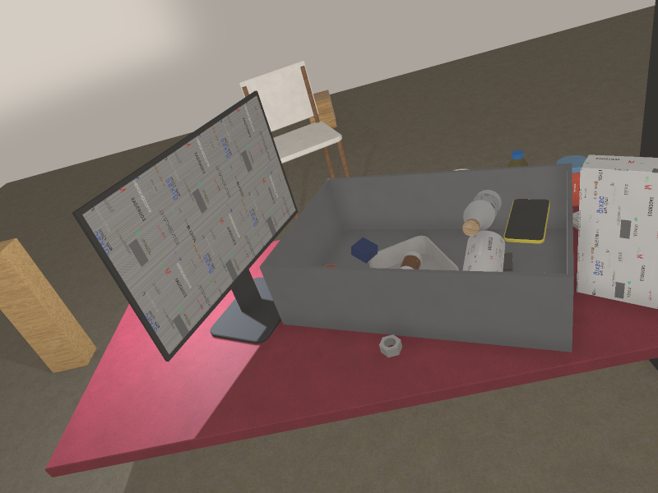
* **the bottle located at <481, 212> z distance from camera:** 92.3 cm
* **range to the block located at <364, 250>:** 110.9 cm
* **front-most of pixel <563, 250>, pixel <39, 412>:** Pixel <563, 250>
